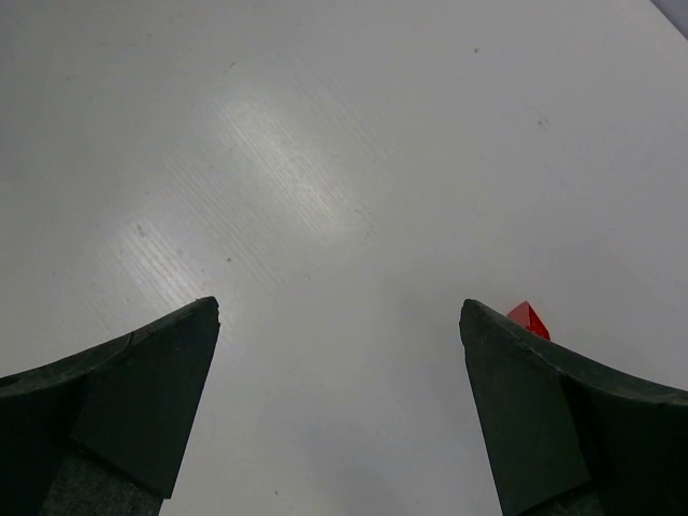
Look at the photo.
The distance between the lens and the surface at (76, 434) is 75 millimeters.
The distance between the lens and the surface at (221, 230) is 340 millimeters.
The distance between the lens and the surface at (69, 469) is 73 millimeters.
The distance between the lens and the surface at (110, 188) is 343 millimeters.
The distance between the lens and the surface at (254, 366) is 331 millimeters.
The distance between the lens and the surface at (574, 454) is 72 millimeters.
